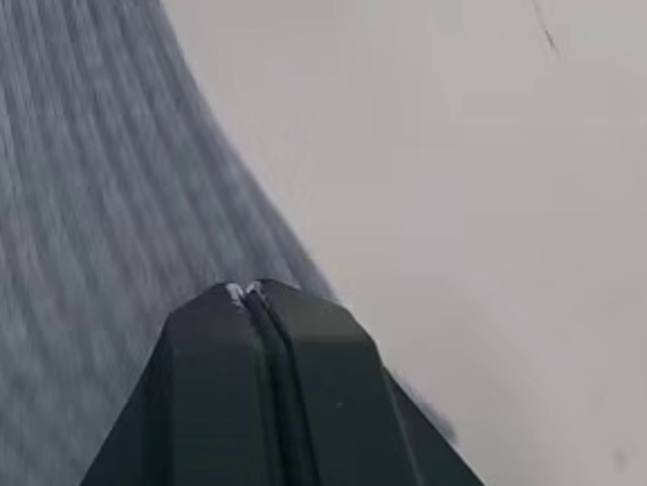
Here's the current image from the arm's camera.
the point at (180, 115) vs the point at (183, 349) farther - The point at (180, 115)
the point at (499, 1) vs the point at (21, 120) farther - The point at (499, 1)
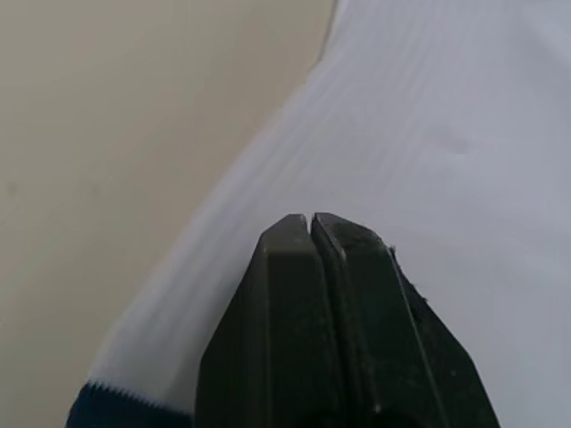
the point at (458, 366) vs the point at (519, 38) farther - The point at (519, 38)
